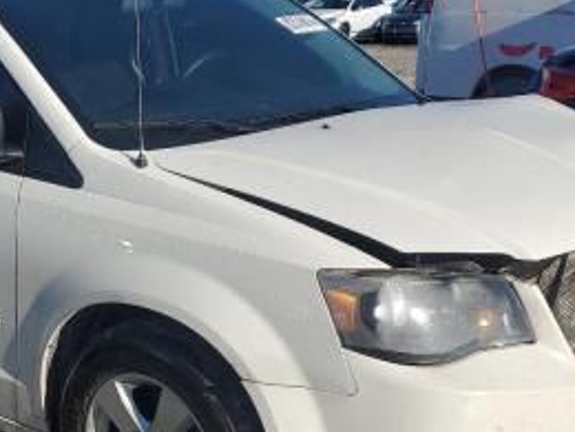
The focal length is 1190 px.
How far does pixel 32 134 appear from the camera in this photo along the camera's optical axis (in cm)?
341

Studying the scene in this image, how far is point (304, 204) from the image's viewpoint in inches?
118

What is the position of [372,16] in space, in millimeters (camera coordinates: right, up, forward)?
(2286, 5457, 33592)

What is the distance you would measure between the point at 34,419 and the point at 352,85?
166 cm

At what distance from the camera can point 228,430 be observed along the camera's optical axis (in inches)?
118

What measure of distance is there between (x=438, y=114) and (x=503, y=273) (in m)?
1.05

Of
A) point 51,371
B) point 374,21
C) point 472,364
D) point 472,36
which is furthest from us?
point 374,21

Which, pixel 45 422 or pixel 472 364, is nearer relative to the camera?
pixel 472 364

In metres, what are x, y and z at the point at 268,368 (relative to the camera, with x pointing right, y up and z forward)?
(-0.05, -0.37, 2.92)

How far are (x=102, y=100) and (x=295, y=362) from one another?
111cm

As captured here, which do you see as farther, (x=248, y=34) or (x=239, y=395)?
(x=248, y=34)

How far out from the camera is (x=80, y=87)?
3529mm

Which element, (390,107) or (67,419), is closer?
(67,419)

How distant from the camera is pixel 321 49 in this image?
14.6ft

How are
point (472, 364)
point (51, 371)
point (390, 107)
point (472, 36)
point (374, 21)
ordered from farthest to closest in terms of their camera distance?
1. point (374, 21)
2. point (472, 36)
3. point (390, 107)
4. point (51, 371)
5. point (472, 364)

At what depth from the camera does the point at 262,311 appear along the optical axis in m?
2.94

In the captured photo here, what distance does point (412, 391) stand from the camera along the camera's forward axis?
2.80 m

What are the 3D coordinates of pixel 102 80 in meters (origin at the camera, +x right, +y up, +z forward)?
(-0.56, 0.41, 3.61)

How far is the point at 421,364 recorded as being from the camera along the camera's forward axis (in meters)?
2.84

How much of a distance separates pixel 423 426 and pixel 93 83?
1.48 m

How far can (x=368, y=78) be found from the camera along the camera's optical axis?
4423mm

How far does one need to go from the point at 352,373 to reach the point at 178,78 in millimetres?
1362

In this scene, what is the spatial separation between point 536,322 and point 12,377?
1.53 m
